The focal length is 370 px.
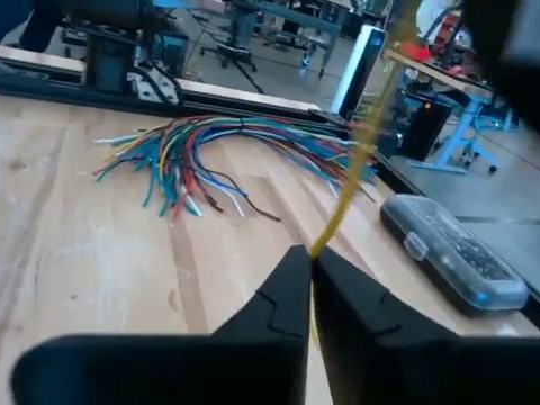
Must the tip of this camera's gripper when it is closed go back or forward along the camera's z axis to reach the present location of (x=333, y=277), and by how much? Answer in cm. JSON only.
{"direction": "back", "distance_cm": 2.9}

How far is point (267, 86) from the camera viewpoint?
3.589 meters

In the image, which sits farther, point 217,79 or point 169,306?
point 217,79

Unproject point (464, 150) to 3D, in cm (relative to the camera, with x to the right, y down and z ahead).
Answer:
(186.0, -50.1, 345.3)

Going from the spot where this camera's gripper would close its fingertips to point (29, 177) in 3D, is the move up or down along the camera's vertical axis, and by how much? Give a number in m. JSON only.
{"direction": "up", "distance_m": 0.040}

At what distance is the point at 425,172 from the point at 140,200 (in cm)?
309.8

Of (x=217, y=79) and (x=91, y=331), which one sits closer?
(x=91, y=331)

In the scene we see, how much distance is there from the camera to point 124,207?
1.015 ft

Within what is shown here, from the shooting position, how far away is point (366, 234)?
0.384 m

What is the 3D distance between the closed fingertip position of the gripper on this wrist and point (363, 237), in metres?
0.283

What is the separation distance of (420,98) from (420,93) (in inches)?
3.96

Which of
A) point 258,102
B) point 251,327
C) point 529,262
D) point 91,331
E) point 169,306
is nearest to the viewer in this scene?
point 251,327

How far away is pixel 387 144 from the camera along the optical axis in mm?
2325

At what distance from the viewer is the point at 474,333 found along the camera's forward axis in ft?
0.986

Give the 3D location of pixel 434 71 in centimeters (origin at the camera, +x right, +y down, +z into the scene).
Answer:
(129.2, -102.6, 282.7)

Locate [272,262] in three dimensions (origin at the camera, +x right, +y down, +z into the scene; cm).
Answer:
(0.2, 5.0, 30.6)

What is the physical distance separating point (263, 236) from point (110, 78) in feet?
0.960

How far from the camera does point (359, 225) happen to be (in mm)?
396

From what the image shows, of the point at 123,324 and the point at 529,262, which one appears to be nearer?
the point at 123,324

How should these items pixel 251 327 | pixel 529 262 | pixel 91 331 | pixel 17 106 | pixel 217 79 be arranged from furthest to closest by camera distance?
pixel 217 79 → pixel 529 262 → pixel 17 106 → pixel 91 331 → pixel 251 327

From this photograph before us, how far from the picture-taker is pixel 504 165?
3.802 m

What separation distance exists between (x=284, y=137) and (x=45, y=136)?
0.957 ft

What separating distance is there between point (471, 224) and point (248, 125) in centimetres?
242.7

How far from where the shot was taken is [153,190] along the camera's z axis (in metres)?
0.341

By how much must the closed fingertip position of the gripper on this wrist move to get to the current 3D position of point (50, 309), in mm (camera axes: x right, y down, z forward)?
(-141, 44, 104)

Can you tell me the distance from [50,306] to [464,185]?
3376 millimetres

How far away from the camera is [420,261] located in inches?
14.09
